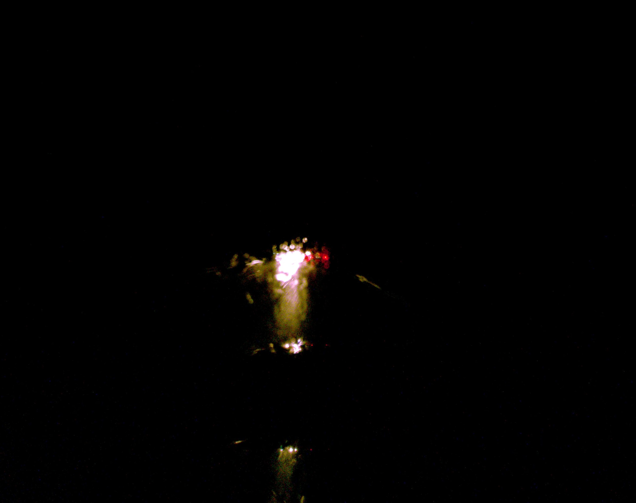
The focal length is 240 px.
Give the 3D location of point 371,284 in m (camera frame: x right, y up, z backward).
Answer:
(2.04, -1.40, -9.92)

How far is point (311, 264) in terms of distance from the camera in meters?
23.4

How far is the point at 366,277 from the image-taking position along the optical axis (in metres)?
12.2

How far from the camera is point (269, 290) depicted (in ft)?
30.7

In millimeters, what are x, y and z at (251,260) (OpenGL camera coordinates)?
(-12026, -1774, -40267)

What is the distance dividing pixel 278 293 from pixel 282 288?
119 cm

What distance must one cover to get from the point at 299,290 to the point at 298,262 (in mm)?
23528

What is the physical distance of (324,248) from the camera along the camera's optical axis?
23.4 m

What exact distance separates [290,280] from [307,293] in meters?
4.13

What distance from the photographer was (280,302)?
691 centimetres

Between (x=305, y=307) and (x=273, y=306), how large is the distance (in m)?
0.89

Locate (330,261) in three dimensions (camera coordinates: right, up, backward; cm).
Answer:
(76, -108, -2351)

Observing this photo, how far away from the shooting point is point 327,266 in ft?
76.2

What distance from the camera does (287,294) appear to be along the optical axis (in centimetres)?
833

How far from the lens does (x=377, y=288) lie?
30.0ft

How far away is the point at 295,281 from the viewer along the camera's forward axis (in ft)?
39.8
